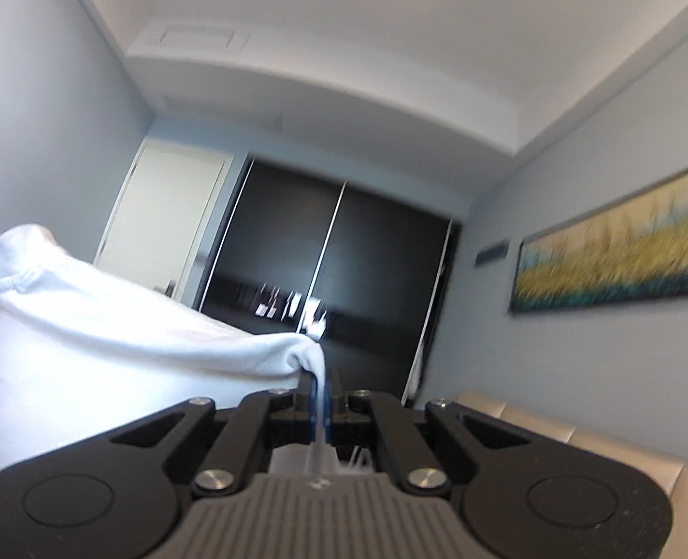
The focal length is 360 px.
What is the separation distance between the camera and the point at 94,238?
90.73 inches

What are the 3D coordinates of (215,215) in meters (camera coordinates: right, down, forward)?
(-0.999, -0.502, 2.669)

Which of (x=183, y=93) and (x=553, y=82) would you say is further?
(x=183, y=93)

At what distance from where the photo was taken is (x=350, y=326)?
2721 mm

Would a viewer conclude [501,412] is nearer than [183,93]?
Yes

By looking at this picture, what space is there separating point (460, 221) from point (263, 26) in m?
2.089

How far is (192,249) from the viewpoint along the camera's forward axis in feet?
8.601

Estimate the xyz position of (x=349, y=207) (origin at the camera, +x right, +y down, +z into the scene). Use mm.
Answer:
(41, -569, 2808)

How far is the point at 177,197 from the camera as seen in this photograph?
8.658 ft

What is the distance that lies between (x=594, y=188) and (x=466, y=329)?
124.7 cm

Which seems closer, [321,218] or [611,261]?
[611,261]

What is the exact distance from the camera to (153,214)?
8.500 ft

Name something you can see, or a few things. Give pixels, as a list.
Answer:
- garment (136,320)

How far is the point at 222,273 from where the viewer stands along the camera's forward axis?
2686 millimetres

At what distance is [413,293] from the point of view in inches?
110.17

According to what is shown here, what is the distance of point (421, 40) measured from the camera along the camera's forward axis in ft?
5.532

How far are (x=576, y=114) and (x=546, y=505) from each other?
1965 mm

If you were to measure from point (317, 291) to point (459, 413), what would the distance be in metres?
2.655
